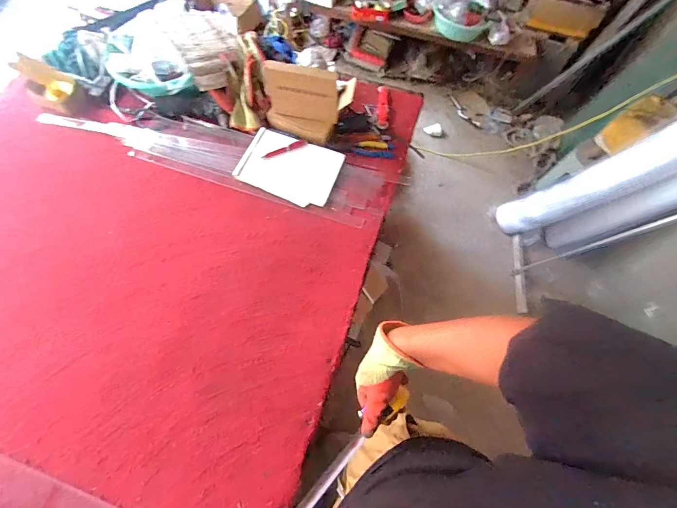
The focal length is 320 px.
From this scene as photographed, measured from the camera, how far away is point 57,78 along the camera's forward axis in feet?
3.048

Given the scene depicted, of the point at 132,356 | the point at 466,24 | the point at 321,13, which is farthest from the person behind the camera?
the point at 321,13

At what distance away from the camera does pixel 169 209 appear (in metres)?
0.835

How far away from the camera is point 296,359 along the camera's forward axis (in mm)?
692

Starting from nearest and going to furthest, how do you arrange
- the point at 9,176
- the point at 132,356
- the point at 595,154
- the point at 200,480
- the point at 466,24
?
the point at 200,480 < the point at 132,356 < the point at 9,176 < the point at 595,154 < the point at 466,24

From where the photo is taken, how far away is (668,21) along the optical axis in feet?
5.849

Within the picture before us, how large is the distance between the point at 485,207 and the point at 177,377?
184.1 centimetres

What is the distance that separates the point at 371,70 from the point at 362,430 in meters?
2.502

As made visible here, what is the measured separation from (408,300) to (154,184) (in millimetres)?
1200

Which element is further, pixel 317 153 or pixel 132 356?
pixel 317 153

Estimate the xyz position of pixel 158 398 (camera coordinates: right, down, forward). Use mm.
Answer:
(-365, 293, 648)

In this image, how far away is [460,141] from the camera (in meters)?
2.174

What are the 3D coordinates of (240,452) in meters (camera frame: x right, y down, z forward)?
(-0.189, 0.385, 0.618)

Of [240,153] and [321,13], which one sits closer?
[240,153]

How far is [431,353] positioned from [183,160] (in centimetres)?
83.4

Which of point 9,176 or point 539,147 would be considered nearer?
point 9,176

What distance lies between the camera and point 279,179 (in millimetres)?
862

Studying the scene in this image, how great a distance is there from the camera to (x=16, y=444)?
0.607m

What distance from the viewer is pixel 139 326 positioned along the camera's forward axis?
2.317ft

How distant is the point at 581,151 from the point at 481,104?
72.1 cm

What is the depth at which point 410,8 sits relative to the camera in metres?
2.028

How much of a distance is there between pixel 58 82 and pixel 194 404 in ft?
3.287

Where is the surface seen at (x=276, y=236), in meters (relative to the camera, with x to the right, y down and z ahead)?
(-0.158, -0.045, 0.814)
